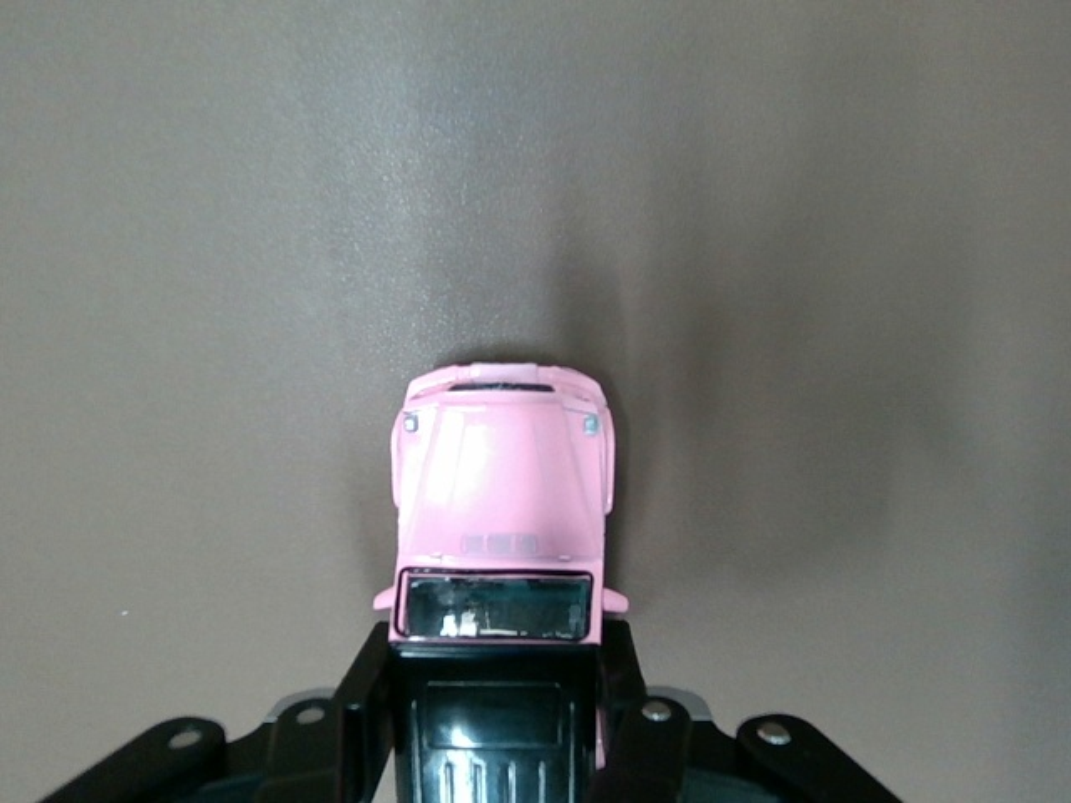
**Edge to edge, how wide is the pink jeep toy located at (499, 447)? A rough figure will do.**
Approx. 47 millimetres.

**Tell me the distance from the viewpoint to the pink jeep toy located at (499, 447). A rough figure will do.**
Approx. 137 millimetres.

